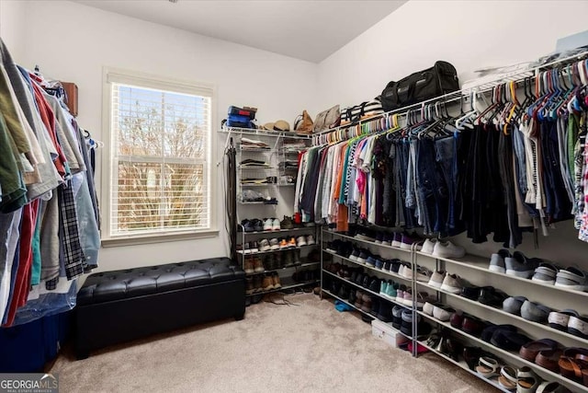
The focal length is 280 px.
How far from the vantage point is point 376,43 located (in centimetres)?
287

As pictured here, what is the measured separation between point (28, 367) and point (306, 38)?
3643mm

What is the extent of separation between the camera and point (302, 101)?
3.71 m

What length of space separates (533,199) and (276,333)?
2.02 m

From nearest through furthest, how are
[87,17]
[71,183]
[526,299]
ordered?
[71,183] < [526,299] < [87,17]

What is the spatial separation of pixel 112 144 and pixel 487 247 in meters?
3.26

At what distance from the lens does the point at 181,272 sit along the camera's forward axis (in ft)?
8.11

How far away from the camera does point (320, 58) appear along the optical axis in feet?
11.9

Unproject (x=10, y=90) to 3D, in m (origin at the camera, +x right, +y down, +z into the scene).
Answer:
(-0.88, -0.33, 0.86)

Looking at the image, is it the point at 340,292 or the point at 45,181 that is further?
the point at 340,292

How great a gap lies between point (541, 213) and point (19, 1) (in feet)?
12.5

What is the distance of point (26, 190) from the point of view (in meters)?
0.82

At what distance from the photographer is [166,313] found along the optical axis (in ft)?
7.50

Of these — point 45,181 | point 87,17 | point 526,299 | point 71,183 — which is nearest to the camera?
point 45,181

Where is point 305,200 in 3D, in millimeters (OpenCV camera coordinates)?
(119, 38, 2895)

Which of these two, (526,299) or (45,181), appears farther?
(526,299)

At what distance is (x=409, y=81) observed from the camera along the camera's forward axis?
2164 mm

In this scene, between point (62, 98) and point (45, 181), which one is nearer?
point (45, 181)

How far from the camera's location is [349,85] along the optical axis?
322cm

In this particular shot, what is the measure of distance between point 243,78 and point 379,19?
1581 mm

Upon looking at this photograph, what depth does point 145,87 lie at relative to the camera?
278cm

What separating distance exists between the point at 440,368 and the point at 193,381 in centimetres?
165

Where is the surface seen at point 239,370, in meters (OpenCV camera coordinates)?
(-0.37, 1.18, 1.89)
